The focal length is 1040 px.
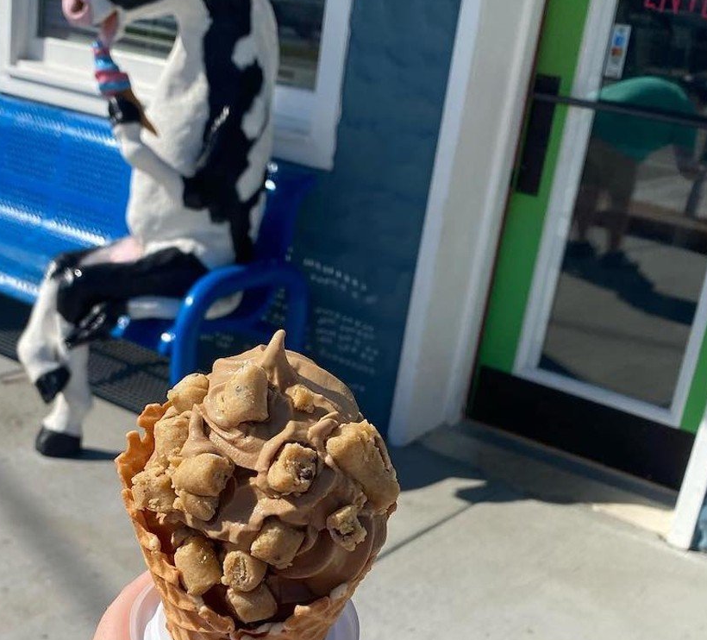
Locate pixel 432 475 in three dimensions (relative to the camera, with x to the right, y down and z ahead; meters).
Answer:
(0.32, 0.64, 4.28)

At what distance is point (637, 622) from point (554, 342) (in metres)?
1.46

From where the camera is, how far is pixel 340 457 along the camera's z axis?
1311 millimetres

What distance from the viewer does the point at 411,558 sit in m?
3.63

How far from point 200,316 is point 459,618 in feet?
4.71

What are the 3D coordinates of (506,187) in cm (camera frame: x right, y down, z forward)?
(65, -57, 451)

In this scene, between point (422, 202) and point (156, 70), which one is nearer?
point (422, 202)

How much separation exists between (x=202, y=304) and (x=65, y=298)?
0.53 metres

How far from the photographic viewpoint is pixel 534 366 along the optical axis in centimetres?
465

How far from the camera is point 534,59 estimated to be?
14.4 feet

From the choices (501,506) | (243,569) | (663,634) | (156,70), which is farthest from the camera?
(156,70)

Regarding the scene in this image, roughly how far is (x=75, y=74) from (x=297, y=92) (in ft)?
4.69

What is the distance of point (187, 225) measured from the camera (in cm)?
400

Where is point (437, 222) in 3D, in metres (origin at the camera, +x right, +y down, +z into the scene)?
(0.34, -0.39, 4.22)

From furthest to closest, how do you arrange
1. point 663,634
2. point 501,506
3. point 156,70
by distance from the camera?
point 156,70, point 501,506, point 663,634

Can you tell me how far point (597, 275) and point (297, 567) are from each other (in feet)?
10.9

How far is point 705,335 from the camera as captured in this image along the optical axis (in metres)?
4.19

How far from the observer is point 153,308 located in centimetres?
396

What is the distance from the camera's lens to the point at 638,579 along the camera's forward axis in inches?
146

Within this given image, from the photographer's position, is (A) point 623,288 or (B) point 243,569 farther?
(A) point 623,288

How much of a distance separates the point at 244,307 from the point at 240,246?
0.96ft

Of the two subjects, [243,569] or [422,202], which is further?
[422,202]

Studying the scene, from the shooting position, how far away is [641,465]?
14.5 feet
